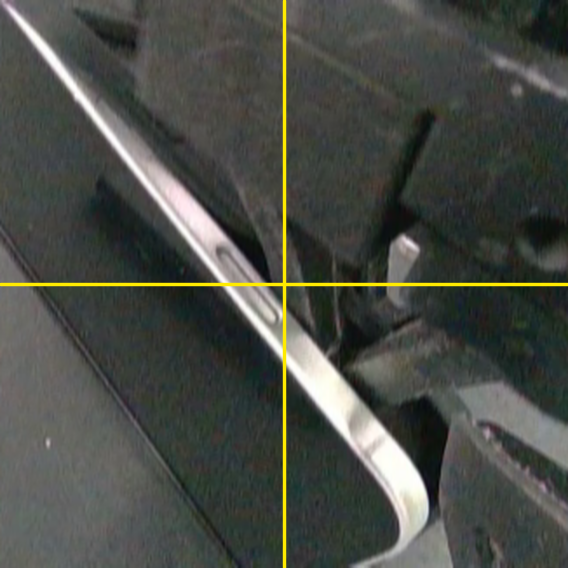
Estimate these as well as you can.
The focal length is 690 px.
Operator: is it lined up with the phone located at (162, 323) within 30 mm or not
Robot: Yes
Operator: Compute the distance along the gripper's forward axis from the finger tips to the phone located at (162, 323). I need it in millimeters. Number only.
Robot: 50
